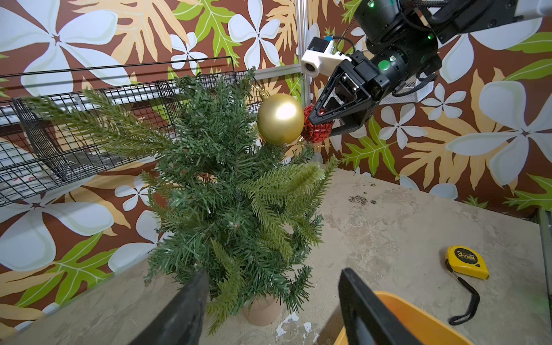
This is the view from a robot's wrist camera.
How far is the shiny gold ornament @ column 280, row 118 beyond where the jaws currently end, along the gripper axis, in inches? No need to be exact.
About 6 inches

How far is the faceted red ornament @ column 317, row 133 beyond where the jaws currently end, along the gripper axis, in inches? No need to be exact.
About 9 inches

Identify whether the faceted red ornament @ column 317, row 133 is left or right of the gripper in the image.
Right

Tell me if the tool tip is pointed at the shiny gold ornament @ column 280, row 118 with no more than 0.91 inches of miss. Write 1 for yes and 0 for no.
0

